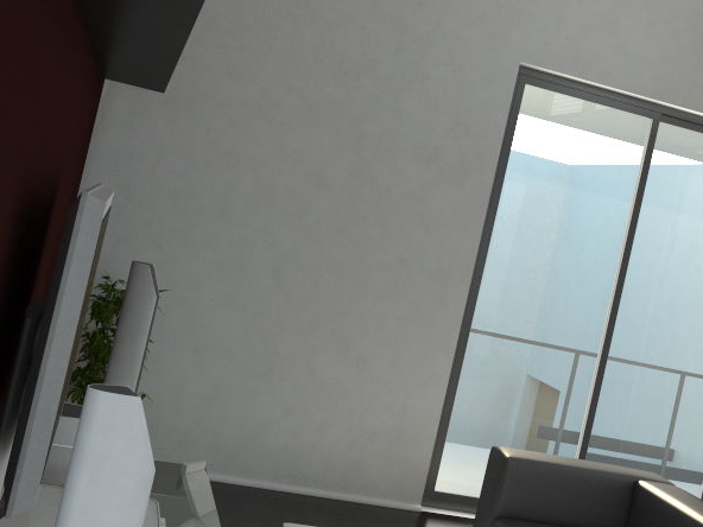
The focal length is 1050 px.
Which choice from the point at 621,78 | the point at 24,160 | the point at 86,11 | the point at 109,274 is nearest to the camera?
the point at 24,160

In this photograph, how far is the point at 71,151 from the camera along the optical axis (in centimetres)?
422

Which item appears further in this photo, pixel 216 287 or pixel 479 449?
pixel 479 449

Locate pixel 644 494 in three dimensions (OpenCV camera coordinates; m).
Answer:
(1.38, 1.09, 4.93)

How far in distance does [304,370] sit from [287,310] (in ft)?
1.18

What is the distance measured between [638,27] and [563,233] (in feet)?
4.38

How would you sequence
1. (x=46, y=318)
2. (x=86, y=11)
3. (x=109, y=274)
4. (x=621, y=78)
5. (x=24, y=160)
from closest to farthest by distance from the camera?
(x=24, y=160) < (x=46, y=318) < (x=86, y=11) < (x=109, y=274) < (x=621, y=78)

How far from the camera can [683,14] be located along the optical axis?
6.30 m

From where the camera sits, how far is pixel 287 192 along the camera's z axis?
5910 mm

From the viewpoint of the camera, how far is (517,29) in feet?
20.0

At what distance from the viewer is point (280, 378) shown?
19.7 ft

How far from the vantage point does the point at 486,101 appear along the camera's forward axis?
6.10 metres

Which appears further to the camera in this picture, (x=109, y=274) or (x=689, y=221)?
(x=689, y=221)

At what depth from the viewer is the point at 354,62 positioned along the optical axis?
5.92m

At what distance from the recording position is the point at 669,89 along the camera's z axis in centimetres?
633

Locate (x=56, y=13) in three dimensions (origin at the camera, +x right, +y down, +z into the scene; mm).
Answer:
(-658, -560, 2385)

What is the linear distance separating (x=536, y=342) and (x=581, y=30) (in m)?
1.91

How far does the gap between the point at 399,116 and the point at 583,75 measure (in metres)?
1.17

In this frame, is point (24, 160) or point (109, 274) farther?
point (109, 274)

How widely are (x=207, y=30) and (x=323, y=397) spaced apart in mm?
2143

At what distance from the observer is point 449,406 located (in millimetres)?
6318

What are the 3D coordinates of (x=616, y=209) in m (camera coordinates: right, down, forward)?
(1.65, -0.33, 6.43)

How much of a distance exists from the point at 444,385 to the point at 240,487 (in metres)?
1.29
